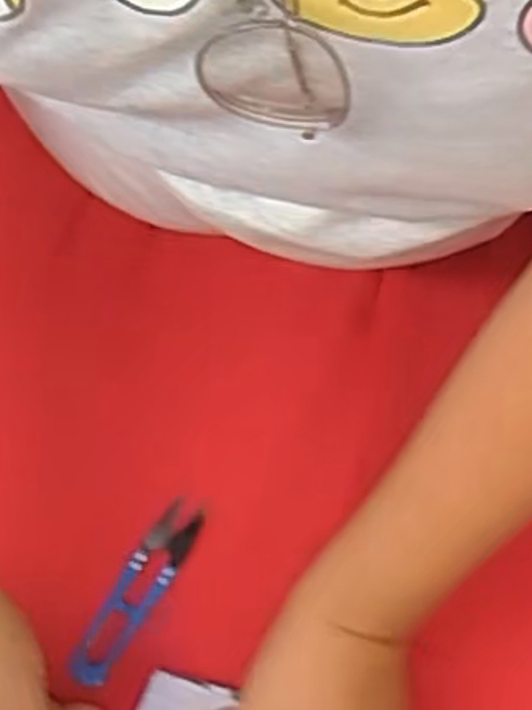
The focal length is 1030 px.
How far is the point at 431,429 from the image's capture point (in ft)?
1.371

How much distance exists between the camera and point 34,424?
55.2 cm

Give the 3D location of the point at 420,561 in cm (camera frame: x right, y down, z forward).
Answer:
(6.2, 8.3, 41.2)

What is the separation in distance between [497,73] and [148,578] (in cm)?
33.6

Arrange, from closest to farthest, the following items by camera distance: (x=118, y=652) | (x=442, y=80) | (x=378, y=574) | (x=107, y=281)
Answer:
(x=442, y=80), (x=378, y=574), (x=118, y=652), (x=107, y=281)

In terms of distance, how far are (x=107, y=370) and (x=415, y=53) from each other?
0.319 m

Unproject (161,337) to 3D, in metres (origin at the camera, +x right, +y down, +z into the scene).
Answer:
(-0.057, -0.010, 0.569)

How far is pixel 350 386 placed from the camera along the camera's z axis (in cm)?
55.3

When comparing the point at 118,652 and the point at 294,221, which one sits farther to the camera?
the point at 118,652

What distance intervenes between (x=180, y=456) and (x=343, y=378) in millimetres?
96

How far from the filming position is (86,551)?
0.535 meters

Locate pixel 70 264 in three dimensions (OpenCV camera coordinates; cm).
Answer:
(-10.7, -5.0, 57.6)

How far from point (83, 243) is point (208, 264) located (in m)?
0.070

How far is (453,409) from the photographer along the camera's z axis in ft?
1.344

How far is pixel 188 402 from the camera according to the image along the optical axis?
0.559 m

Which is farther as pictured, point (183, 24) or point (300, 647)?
point (300, 647)

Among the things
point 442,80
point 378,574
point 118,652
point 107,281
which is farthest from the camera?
point 107,281

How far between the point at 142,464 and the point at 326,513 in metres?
0.101

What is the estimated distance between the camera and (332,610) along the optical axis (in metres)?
0.437

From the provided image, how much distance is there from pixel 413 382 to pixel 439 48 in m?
0.283

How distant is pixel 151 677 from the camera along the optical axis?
51.1 centimetres

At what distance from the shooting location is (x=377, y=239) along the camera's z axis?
1.454ft
